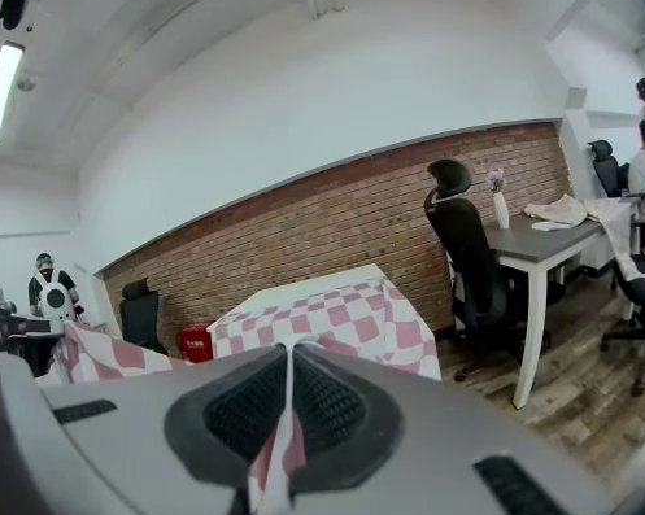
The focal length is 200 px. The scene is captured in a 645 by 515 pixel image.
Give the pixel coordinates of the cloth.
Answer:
[277, 457]

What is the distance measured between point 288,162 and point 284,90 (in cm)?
58.3

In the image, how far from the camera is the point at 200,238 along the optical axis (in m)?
1.504

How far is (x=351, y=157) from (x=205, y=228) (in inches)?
50.95

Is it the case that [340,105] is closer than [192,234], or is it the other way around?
[340,105]

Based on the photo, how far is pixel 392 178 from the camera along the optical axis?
1.289m

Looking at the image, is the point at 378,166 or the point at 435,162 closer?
the point at 435,162

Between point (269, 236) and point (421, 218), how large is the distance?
109.9 cm

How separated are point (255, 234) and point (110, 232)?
1.913m

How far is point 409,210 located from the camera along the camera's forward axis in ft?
4.291

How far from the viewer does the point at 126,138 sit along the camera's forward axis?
129.9cm

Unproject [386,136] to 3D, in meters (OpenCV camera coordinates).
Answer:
(0.430, -0.765, 1.133)

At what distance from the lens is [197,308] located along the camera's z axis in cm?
160.2

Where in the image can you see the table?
[301, 287]

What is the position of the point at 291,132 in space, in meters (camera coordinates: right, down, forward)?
(-0.191, -0.850, 1.181)

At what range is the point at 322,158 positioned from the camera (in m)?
1.193

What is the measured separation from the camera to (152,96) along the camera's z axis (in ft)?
3.947

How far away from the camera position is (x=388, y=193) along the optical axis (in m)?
1.306

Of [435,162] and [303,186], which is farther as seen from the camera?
[303,186]
